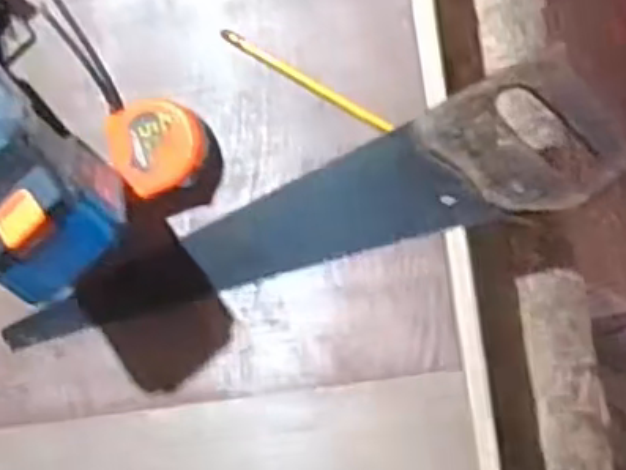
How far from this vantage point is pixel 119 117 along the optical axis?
2.285 ft

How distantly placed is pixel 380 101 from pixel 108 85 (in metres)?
0.213

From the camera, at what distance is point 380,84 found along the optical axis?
2.233 feet

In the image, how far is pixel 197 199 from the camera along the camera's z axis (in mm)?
736

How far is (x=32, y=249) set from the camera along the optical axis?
1.861 feet

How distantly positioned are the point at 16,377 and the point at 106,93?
23.0 cm

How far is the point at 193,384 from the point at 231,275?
8.7 centimetres

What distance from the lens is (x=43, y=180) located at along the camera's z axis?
56.6 centimetres

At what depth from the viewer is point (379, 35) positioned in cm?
68.5

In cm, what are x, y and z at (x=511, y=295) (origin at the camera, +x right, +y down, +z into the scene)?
(15.8, 4.9, 73.1)

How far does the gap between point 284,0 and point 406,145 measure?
144 mm

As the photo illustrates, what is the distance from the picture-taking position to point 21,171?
566mm

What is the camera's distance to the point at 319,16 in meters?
0.696

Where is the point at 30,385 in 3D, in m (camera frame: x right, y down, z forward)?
(-0.216, 0.116, 0.711)

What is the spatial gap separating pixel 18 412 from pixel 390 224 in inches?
12.66

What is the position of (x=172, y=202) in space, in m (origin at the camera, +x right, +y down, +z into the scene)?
(-0.109, -0.024, 0.727)

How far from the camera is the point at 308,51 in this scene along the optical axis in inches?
27.38

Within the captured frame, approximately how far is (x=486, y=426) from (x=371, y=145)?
219mm
